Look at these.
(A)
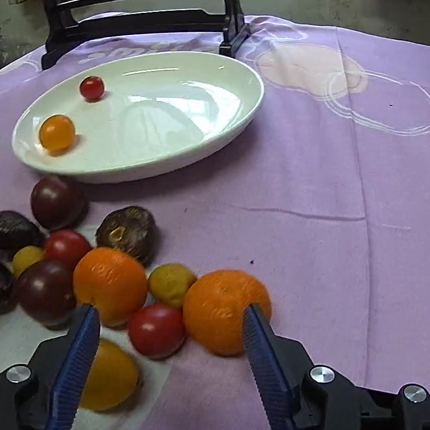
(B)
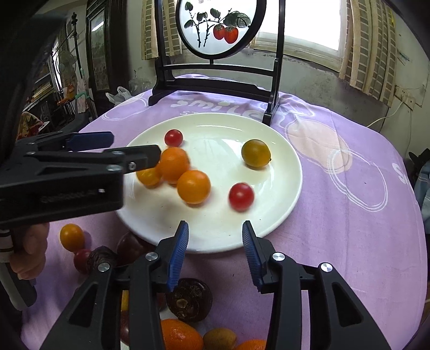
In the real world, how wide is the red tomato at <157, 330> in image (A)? It's about 2.9 cm across.
